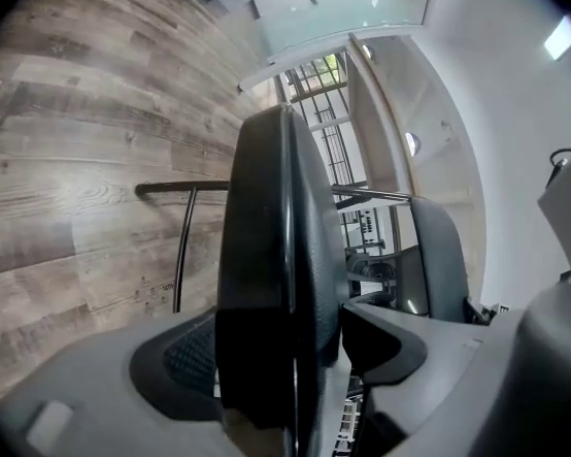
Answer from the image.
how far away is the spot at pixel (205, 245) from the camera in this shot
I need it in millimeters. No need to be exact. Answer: 478
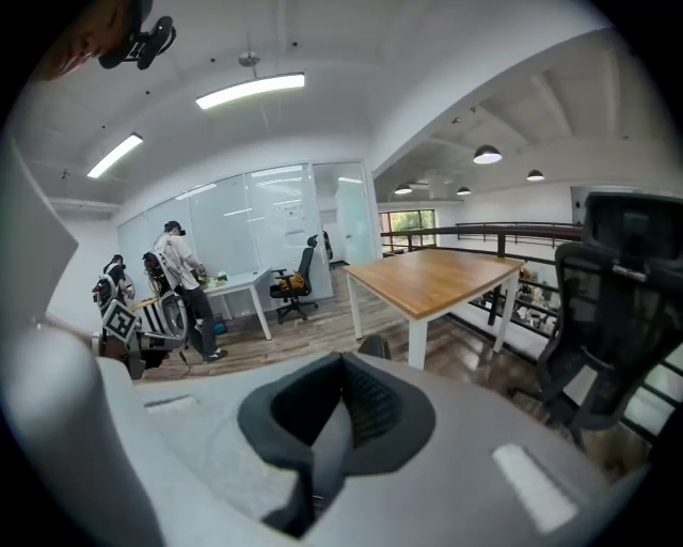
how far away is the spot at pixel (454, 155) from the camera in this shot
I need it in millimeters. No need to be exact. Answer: 4062
